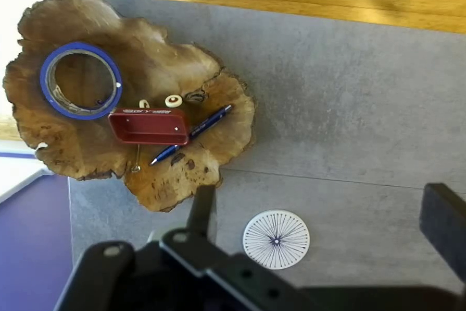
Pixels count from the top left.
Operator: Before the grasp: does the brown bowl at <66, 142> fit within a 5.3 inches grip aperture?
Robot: No.
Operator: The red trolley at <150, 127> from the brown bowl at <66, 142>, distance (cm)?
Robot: 11.8 centimeters.
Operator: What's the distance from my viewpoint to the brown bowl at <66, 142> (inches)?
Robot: 19.9 inches.
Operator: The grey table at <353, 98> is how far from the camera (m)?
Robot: 0.533 meters.
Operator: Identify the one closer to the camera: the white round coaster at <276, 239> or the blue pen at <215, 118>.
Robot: The blue pen.
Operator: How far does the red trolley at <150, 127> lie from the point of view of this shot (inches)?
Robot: 19.2 inches.
